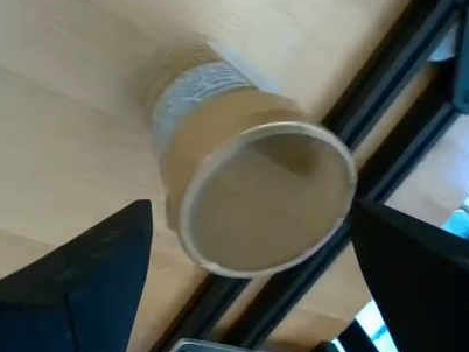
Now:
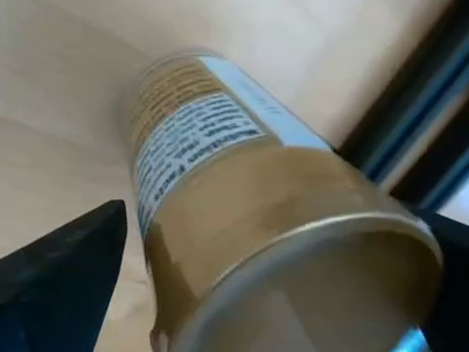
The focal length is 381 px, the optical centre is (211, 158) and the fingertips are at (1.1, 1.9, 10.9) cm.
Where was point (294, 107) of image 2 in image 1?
[283, 87]
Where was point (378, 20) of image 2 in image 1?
[350, 18]
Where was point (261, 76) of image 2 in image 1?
[254, 61]
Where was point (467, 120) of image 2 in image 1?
[425, 103]
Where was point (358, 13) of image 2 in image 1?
[333, 13]
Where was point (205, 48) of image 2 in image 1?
[203, 34]
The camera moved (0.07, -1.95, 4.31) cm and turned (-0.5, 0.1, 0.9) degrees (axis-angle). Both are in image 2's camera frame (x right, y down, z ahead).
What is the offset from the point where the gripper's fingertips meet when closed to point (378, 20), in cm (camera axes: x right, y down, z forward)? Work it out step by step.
Same point in image 1: (350, 18)
Lens distortion: small
Without the rotation = (350, 18) rotated by (0.5, -0.1, -0.9) degrees = (347, 12)
Disparity in x = 347 - 378 = -31 px
Pixels from centre = 347 - 211 = 136 px
Depth = (focal length * move right - pixels from centre * move ahead) / disparity = (381 * 0.07 - 136 * 4.31) / (-31) = (26.67 - 586.16) / (-31) = -559.49 / (-31) = 18.0 cm
Right of the camera = (x - centre x) * depth / focal length = (378 - 211) * 18.0 / 381 = 7.9 cm
Down from the camera = (y - centre y) * depth / focal length = (20 - 158) * 18.0 / 381 = -6.5 cm
Offset = (right, down, depth) - fingertips = (7.9, -6.5, 18.0) - (1.1, 1.9, 10.9) = (6.8, -8.4, 7.1) cm
Would the fingertips close on that exact spot? no
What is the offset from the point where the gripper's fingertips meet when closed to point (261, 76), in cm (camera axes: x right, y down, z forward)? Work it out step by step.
Same point in image 1: (254, 61)
Lens distortion: small
Without the rotation = (254, 61) rotated by (0.5, -0.1, -0.9) degrees = (252, 57)
Disparity in y = 57 - 76 = -19 px
Pixels from centre = 57 - 158 = -101 px
Depth = (focal length * move down - pixels from centre * move ahead) / disparity = (381 * (-1.95) - (-101) * 4.31) / (-19) = (-742.95 - (-435.31)) / (-19) = -307.64 / (-19) = 16.2 cm
Right of the camera = (x - centre x) * depth / focal length = (261 - 211) * 16.2 / 381 = 2.1 cm
Down from the camera = (y - centre y) * depth / focal length = (76 - 158) * 16.2 / 381 = -3.5 cm
Offset = (right, down, depth) - fingertips = (2.1, -3.5, 16.2) - (1.1, 1.9, 10.9) = (1.0, -5.4, 5.3) cm
Would the fingertips close on that exact spot? no
